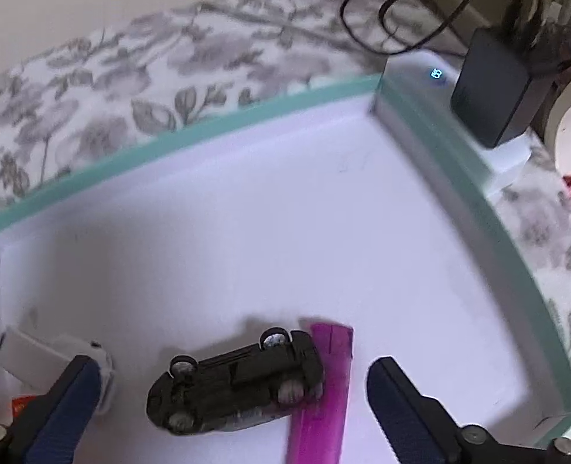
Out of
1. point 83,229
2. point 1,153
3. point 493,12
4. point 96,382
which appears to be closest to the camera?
point 96,382

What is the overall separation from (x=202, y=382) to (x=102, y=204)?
0.135 meters

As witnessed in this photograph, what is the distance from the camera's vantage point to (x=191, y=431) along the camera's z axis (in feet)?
0.394

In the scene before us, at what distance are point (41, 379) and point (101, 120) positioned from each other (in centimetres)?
20.5

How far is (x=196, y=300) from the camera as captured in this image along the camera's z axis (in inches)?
6.86

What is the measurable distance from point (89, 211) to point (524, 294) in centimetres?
25.3

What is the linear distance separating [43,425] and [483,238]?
20.4 centimetres

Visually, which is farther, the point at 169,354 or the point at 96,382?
the point at 169,354

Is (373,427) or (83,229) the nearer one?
(373,427)

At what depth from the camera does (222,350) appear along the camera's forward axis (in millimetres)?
162

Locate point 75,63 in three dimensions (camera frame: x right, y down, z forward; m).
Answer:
(-0.208, -0.181, 0.298)

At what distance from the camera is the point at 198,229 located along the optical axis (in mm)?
194

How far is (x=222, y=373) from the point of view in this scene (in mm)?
131

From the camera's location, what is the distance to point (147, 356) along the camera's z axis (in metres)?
0.160

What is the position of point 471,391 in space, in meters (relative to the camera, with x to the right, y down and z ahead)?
(0.095, 0.075, 0.149)

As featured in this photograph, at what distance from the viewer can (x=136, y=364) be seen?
15.8 cm

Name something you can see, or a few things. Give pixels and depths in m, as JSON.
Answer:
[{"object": "purple lighter", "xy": [318, 420], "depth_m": 0.137}, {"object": "toy car", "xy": [236, 393], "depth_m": 0.126}]

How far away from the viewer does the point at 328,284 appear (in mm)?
178
